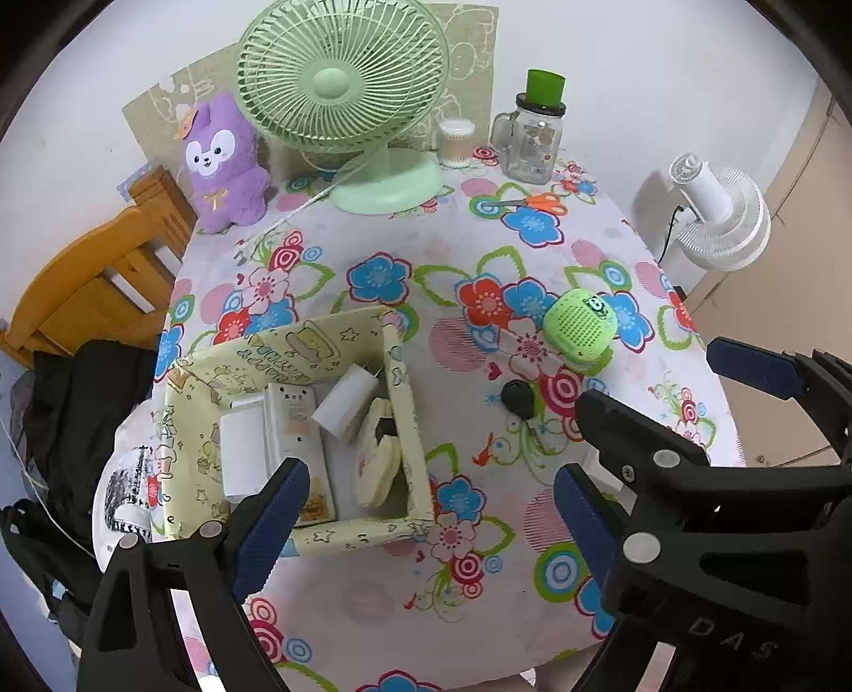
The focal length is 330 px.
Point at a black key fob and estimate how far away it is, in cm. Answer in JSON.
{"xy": [518, 400], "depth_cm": 29.5}
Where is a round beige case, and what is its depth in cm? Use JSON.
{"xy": [376, 458], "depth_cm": 21.5}
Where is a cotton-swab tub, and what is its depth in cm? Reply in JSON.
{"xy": [457, 141], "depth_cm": 41.1}
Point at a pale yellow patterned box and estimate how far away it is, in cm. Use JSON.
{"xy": [410, 426], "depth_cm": 19.5}
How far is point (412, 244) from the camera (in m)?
0.382
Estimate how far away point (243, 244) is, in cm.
39.7
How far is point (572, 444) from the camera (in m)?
0.279
